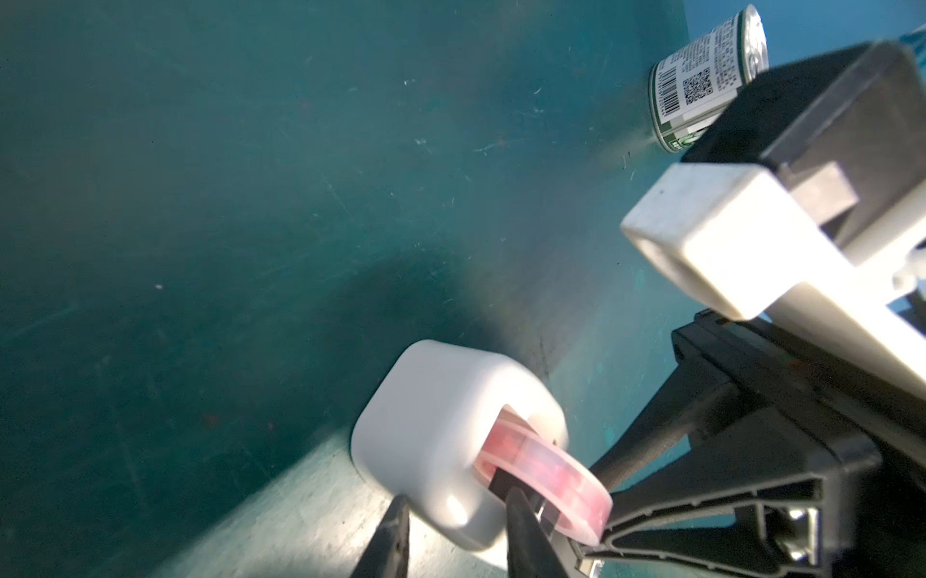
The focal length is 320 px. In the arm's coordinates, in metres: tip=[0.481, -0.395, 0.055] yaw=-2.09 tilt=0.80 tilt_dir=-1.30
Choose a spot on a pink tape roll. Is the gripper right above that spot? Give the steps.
Pink tape roll: pixel (546, 476)
Spot straight below the gripper: (460, 479)
Offset right in the picture ≈ 0.019 m
Offset up in the picture ≈ 0.001 m
Picture right, in the arm's axes = (cos(yaw), sin(yaw)) = (cos(-2.09), sin(-2.09)) = (-0.496, -0.868)
Picture up, in the arm's axes = (-sin(yaw), cos(yaw)) = (0.868, -0.496)
Move = offset right × picture right + offset up × picture up = 0.019 × (-0.496, -0.868) + 0.001 × (0.868, -0.496) = (-0.009, -0.017) m
Goal = tip + move = (0.481, -0.395) + (-0.009, -0.017) = (0.472, -0.412) m
Length of the move = √((-0.009)² + (-0.017)²) = 0.019 m
Lined up (within 0.02 m)? 0.019 < 0.02, so yes
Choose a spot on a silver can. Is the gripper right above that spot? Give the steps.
Silver can: pixel (707, 85)
Spot straight below the gripper: (460, 479)
Offset right in the picture ≈ 0.217 m
Offset up in the picture ≈ 0.202 m
Picture right, in the arm's axes = (cos(yaw), sin(yaw)) = (cos(-2.09), sin(-2.09)) = (-0.496, -0.868)
Picture up, in the arm's axes = (-sin(yaw), cos(yaw)) = (0.868, -0.496)
Move = offset right × picture right + offset up × picture up = 0.217 × (-0.496, -0.868) + 0.202 × (0.868, -0.496) = (0.068, -0.289) m
Goal = tip + move = (0.481, -0.395) + (0.068, -0.289) = (0.549, -0.684) m
Length of the move = √(0.068² + (-0.289)²) = 0.297 m
Lined up (within 0.02 m)? 0.297 ≥ 0.02, so no
